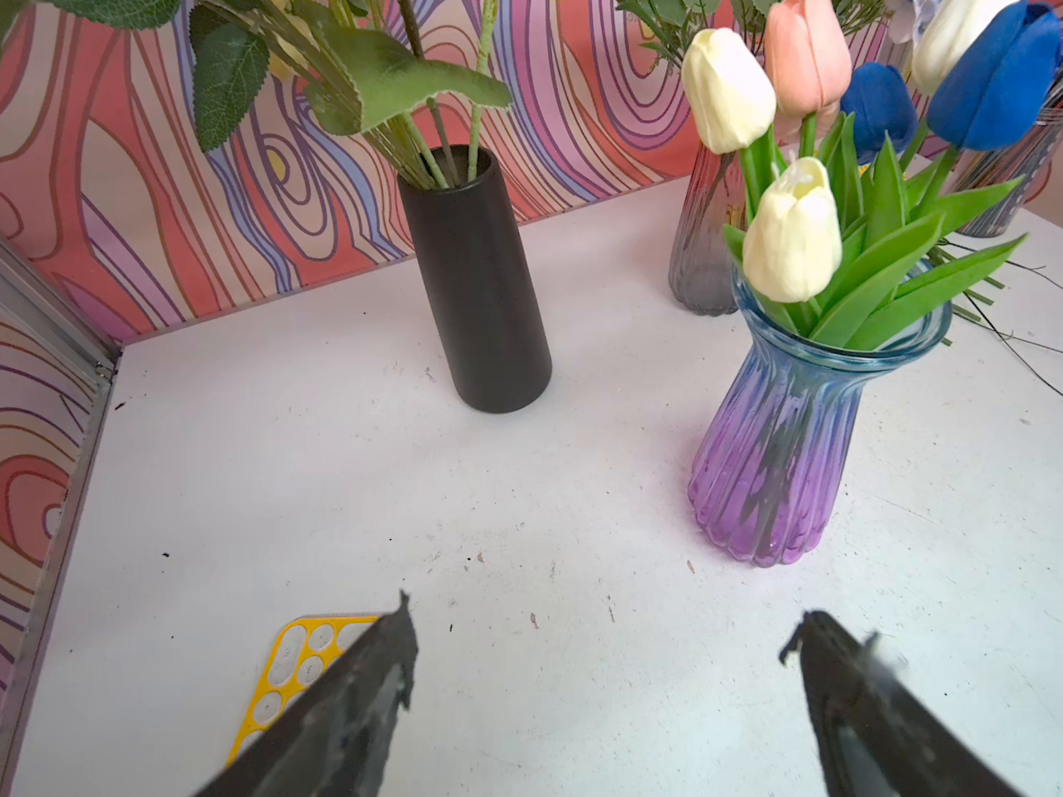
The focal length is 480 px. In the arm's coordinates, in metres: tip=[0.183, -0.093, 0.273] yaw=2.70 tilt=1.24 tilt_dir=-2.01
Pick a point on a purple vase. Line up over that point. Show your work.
Purple vase: pixel (772, 453)
Spot straight below the gripper: (605, 792)
Gap right in the picture ≈ 0.101 m
Gap up in the picture ≈ 0.136 m
Picture right, in the arm's axes = (cos(yaw), sin(yaw)) = (cos(2.70), sin(2.70)) = (-0.904, 0.427)
Picture up, in the arm's axes = (-sin(yaw), cos(yaw)) = (-0.427, -0.904)
Move = gap right × picture right + gap up × picture up = 0.101 × (-0.904, 0.427) + 0.136 × (-0.427, -0.904) = (-0.149, -0.080) m
Goal = tip + move = (0.183, -0.093) + (-0.149, -0.080) = (0.034, -0.173) m
Distance to move = √((-0.149)² + (-0.080)²) = 0.169 m
Lined up before the move (within 0.02 m)? 0.169 ≥ 0.02, so no
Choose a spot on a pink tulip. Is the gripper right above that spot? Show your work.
Pink tulip: pixel (806, 43)
Spot straight below the gripper: (605, 792)
Gap right in the picture ≈ 0.084 m
Gap up in the picture ≈ 0.197 m
Picture right, in the arm's axes = (cos(yaw), sin(yaw)) = (cos(2.70), sin(2.70)) = (-0.904, 0.427)
Picture up, in the arm's axes = (-sin(yaw), cos(yaw)) = (-0.427, -0.904)
Move = gap right × picture right + gap up × picture up = 0.084 × (-0.904, 0.427) + 0.197 × (-0.427, -0.904) = (-0.160, -0.142) m
Goal = tip + move = (0.183, -0.093) + (-0.160, -0.142) = (0.023, -0.235) m
Distance to move = √((-0.160)² + (-0.142)²) = 0.214 m
Lined up (within 0.02 m)? 0.214 ≥ 0.02, so no
